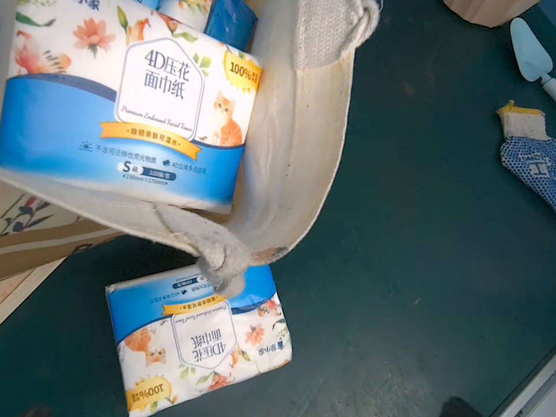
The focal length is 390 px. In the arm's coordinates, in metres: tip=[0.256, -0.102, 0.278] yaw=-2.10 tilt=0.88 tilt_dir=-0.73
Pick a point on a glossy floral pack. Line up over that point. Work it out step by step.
Glossy floral pack: pixel (197, 340)
Going straight down, the gripper lands at: (180, 364)
Gap right in the picture ≈ 0.011 m
Gap up in the picture ≈ 0.015 m
Picture right, in the arm's axes = (cos(yaw), sin(yaw)) = (cos(-2.10), sin(-2.10)) = (-0.505, -0.863)
Picture up, in the arm's axes = (-sin(yaw), cos(yaw)) = (0.863, -0.505)
Move = gap right × picture right + gap up × picture up = 0.011 × (-0.505, -0.863) + 0.015 × (0.863, -0.505) = (0.007, -0.017) m
New position = tip + move = (0.256, -0.102) + (0.007, -0.017) = (0.263, -0.119) m
Length of the move = √(0.007² + (-0.017)²) = 0.018 m
Lined up before moving (within 0.02 m)? 0.018 < 0.02, so yes
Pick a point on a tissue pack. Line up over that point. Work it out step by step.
Tissue pack: pixel (201, 1)
Going straight down, the gripper lands at: (180, 364)
Gap right in the picture ≈ -0.006 m, after correcting for the viewing angle (in raw pixels, the point is right of the landing spot)
Gap up in the picture ≈ 0.207 m
Picture right, in the arm's axes = (cos(yaw), sin(yaw)) = (cos(-2.10), sin(-2.10)) = (-0.505, -0.863)
Picture up, in the arm's axes = (-sin(yaw), cos(yaw)) = (0.863, -0.505)
Move = gap right × picture right + gap up × picture up = -0.006 × (-0.505, -0.863) + 0.207 × (0.863, -0.505) = (0.182, -0.099) m
New position = tip + move = (0.256, -0.102) + (0.182, -0.099) = (0.438, -0.201) m
Length of the move = √(0.182² + (-0.099)²) = 0.207 m
Lined up before moving (within 0.02 m)? 0.207 ≥ 0.02, so no
